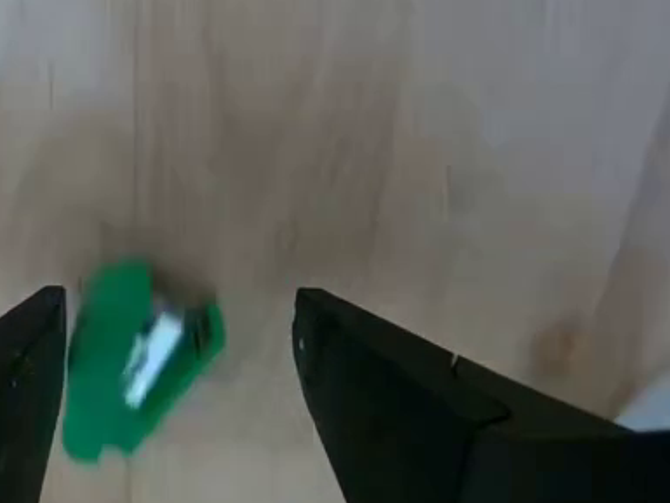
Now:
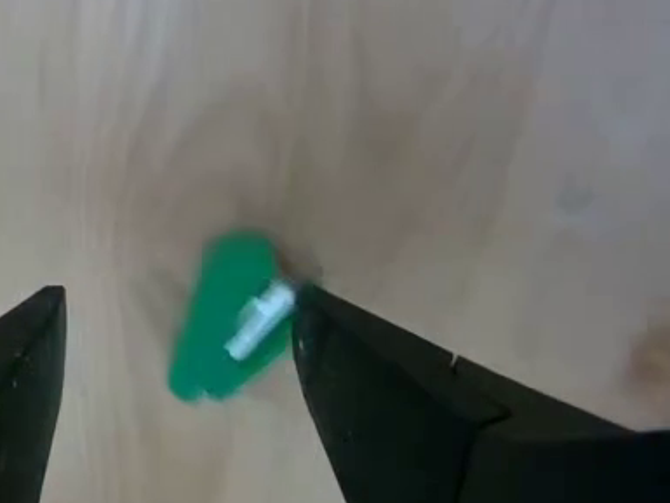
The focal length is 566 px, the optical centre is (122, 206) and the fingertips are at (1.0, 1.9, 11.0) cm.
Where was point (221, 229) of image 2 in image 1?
[86, 257]
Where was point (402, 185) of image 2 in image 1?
[281, 194]
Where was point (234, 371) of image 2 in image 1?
[134, 421]
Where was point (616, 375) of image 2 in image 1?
[523, 371]
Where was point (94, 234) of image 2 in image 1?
out of view
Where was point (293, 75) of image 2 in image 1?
[141, 85]
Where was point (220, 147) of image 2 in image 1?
[71, 169]
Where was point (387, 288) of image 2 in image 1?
[283, 305]
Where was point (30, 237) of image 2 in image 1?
out of view
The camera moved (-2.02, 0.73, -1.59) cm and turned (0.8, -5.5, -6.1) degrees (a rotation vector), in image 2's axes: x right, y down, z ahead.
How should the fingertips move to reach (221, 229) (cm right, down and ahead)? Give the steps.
Match in image 1: (86, 257)
Lens distortion: small
With the camera's turn undone = (86, 257) rotated by (-0.8, 5.5, 6.1) degrees = (135, 264)
Disparity in x = 135 - 221 = -86 px
Pixels from centre = 135 - 122 = 13 px
Depth = (focal length * move right - pixels from centre * move ahead) / disparity = (566 * (-2.02) - 13 * (-1.59)) / (-86) = (-1143.32 - (-20.67)) / (-86) = -1122.65 / (-86) = 13.1 cm
Right of the camera = (x - centre x) * depth / focal length = (221 - 122) * 13.1 / 566 = 2.3 cm
Down from the camera = (y - centre y) * depth / focal length = (229 - 206) * 13.1 / 566 = 0.5 cm
Offset = (right, down, depth) - fingertips = (2.3, 0.5, 13.1) - (1.0, 1.9, 11.0) = (1.3, -1.4, 2.1) cm
Would the fingertips close on that exact spot? no
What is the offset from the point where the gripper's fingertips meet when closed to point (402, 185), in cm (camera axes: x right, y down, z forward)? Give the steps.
Match in image 1: (281, 194)
Lens distortion: small
With the camera's turn undone = (281, 194) rotated by (-0.8, 5.5, 6.1) degrees = (341, 222)
Disparity in x = 341 - 402 = -61 px
Pixels from centre = 341 - 122 = 219 px
Depth = (focal length * move right - pixels from centre * move ahead) / disparity = (566 * (-2.02) - 219 * (-1.59)) / (-61) = (-1143.32 - (-348.21)) / (-61) = -795.11 / (-61) = 13.0 cm
Right of the camera = (x - centre x) * depth / focal length = (402 - 122) * 13.0 / 566 = 6.4 cm
Down from the camera = (y - centre y) * depth / focal length = (185 - 206) * 13.0 / 566 = -0.5 cm
Offset = (right, down, depth) - fingertips = (6.4, -0.5, 13.0) - (1.0, 1.9, 11.0) = (5.4, -2.4, 2.0) cm
Would the fingertips close on that exact spot? no
